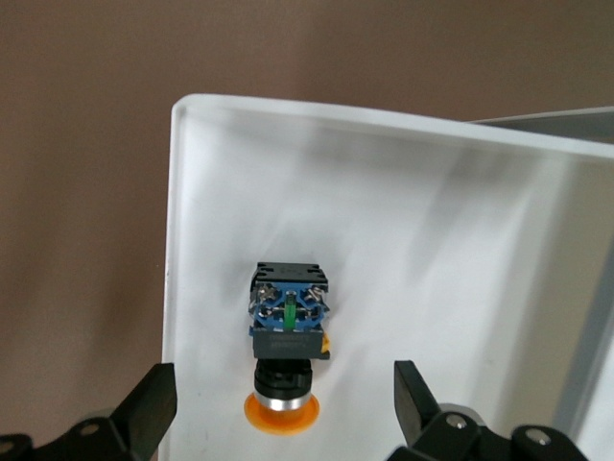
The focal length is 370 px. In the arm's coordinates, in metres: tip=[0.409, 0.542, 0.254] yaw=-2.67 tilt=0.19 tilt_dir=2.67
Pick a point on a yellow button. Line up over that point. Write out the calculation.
Yellow button: at (288, 355)
Spot straight below the gripper: (282, 341)
Offset right in the image ~ 0.003 m
Offset up in the image ~ -0.008 m
Image right, in the arm's axes = (cos(yaw), sin(yaw)) = (cos(-2.67), sin(-2.67)) = (-0.891, -0.454)
Image up, in the arm's axes = (-sin(yaw), cos(yaw)) = (0.454, -0.891)
Move = offset right * image right + offset up * image up = 0.003 * (-0.891, -0.454) + (-0.008) * (0.454, -0.891) = (-0.006, 0.006) m
Target = tip + move = (0.409, 0.542) + (-0.006, 0.006) = (0.403, 0.548) m
Length of the move = sqrt((-0.006)**2 + 0.006**2) = 0.008 m
Lined up before moving (within 0.02 m)? 0.008 < 0.02, so yes
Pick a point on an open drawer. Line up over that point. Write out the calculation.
Open drawer: at (403, 240)
Spot straight below the gripper: (282, 341)
Offset right in the image ~ 0.068 m
Offset up in the image ~ 0.043 m
Image right, in the arm's axes = (cos(yaw), sin(yaw)) = (cos(-2.67), sin(-2.67)) = (-0.891, -0.454)
Image up, in the arm's axes = (-sin(yaw), cos(yaw)) = (0.454, -0.891)
Move = offset right * image right + offset up * image up = 0.068 * (-0.891, -0.454) + 0.043 * (0.454, -0.891) = (-0.041, -0.069) m
Target = tip + move = (0.409, 0.542) + (-0.041, -0.069) = (0.368, 0.473) m
Length of the move = sqrt((-0.041)**2 + (-0.069)**2) = 0.080 m
Lined up before moving (within 0.02 m)? 0.080 >= 0.02, so no
